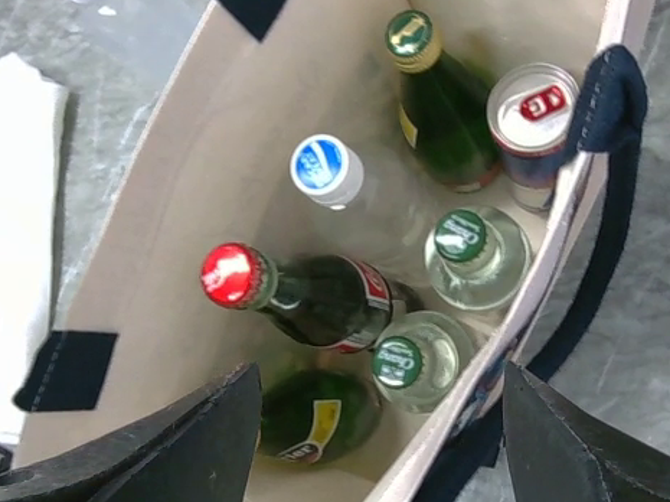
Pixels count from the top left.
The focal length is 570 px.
Query: Which one's nearer to the gripper jaws — the can or the red-capped dark bottle @ (332, 302)?
Result: The red-capped dark bottle.
Query: to reach the navy handle @ (610, 114) do the jaws go right?
Result: Yes.
Query: Are you pointing at the blue-capped bottle @ (373, 211) closely enough that the miss is under 4 cm?
Result: No.
